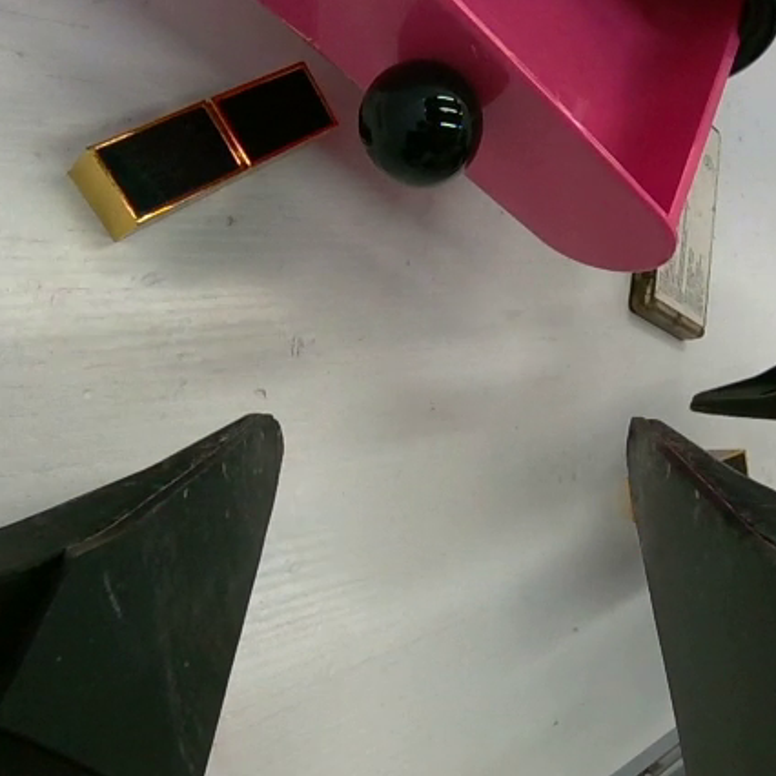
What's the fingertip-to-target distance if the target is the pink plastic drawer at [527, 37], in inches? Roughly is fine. 6 in
